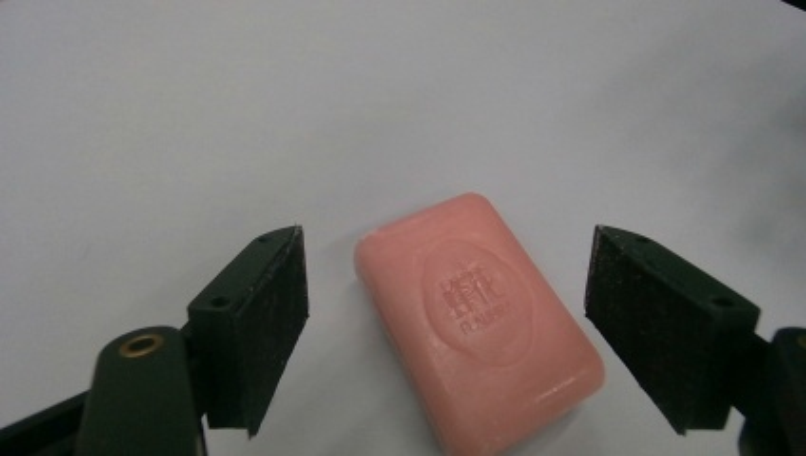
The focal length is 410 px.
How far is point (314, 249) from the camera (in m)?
0.16
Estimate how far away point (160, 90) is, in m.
0.21
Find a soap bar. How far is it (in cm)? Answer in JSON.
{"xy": [502, 361], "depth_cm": 11.6}
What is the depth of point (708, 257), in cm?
16.6
